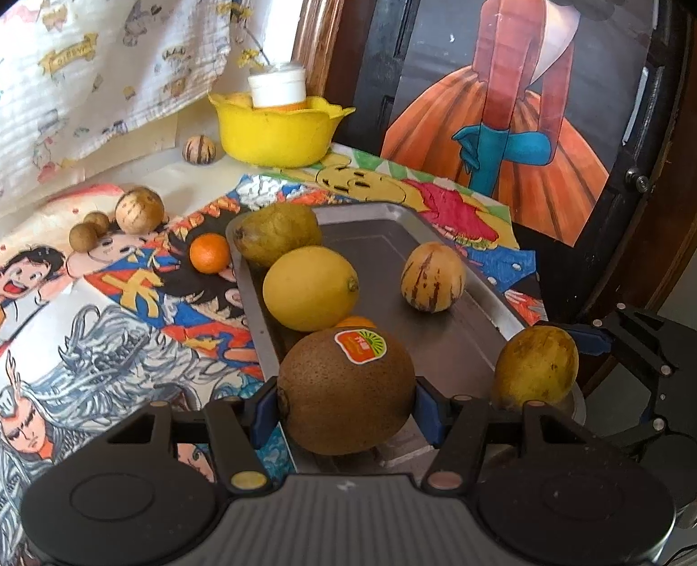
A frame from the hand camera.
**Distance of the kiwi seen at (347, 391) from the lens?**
4.7 in.

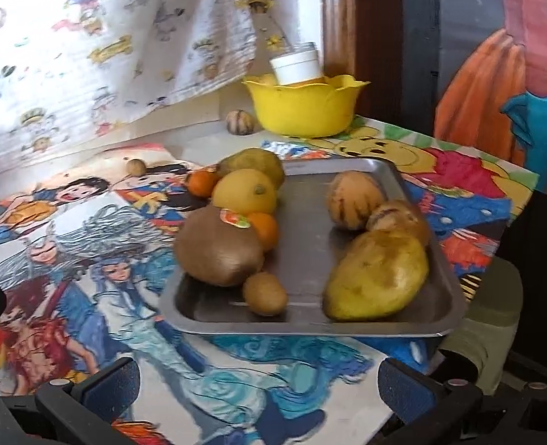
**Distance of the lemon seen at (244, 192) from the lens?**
12.2 in.

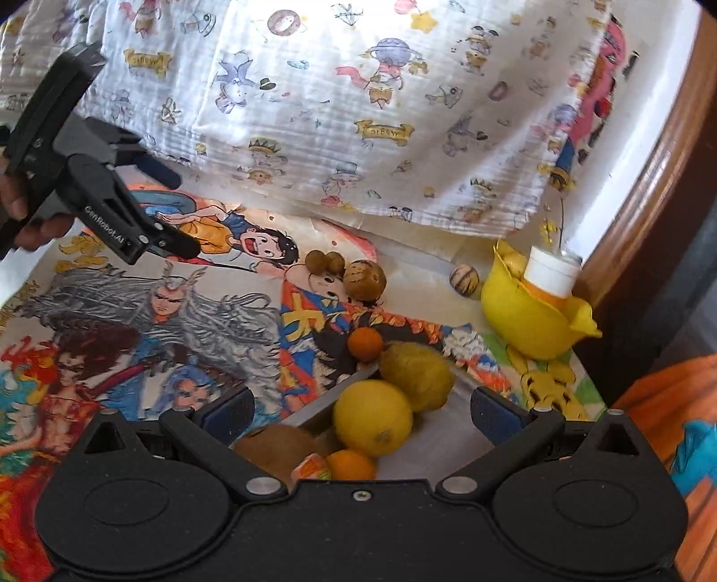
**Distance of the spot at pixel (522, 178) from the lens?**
17.4 in.

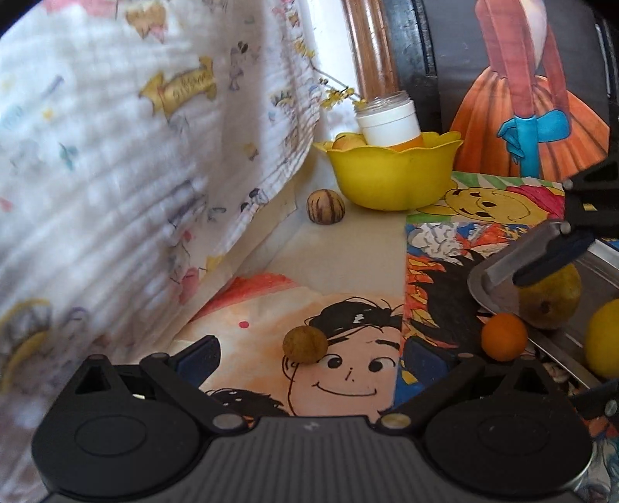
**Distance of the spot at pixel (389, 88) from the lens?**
17.2 in.

